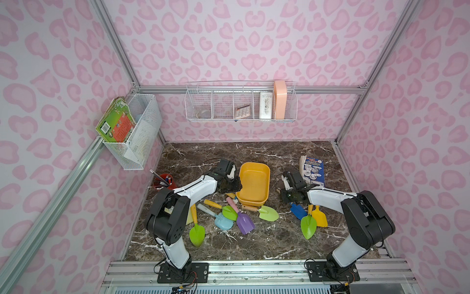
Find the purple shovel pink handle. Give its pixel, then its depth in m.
(245, 224), 0.868 m
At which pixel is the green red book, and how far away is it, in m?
(116, 124), 0.733 m
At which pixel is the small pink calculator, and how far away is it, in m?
(244, 111), 0.963 m
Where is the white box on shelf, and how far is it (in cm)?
(266, 98), 93.5 cm
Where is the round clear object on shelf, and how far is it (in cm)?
(203, 113), 94.8 cm
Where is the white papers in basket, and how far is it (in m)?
(143, 133), 0.874 m
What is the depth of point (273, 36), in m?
0.81
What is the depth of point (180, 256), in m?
0.61
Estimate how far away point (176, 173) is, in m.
1.08
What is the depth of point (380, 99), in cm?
92.0
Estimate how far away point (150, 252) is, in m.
0.81
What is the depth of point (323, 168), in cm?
106.0
